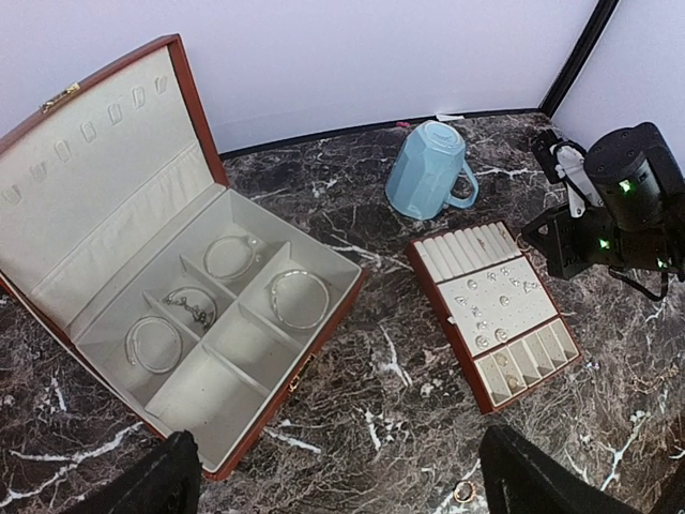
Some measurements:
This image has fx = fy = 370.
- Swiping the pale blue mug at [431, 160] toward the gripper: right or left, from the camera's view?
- left
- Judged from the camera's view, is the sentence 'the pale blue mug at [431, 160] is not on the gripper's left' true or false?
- true
